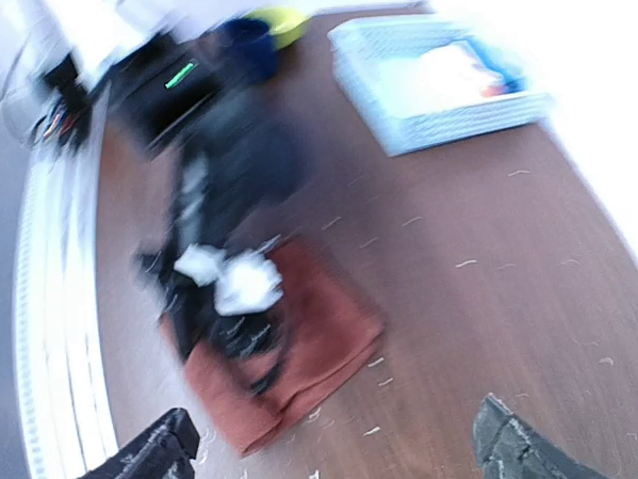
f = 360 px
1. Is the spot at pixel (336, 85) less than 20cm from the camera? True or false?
false
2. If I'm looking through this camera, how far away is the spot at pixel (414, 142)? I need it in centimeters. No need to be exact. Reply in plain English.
The distance from the camera to the spot at pixel (414, 142) is 43cm.
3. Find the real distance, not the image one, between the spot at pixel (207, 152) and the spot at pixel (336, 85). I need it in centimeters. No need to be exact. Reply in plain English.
Measured in 3D, the distance from the spot at pixel (207, 152) to the spot at pixel (336, 85) is 34cm.
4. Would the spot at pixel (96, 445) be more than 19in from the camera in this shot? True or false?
false
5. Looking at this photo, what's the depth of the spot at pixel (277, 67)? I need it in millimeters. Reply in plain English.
The estimated depth of the spot at pixel (277, 67) from the camera is 516mm.
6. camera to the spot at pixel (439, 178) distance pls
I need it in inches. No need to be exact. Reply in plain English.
The z-distance from the camera to the spot at pixel (439, 178) is 17in.
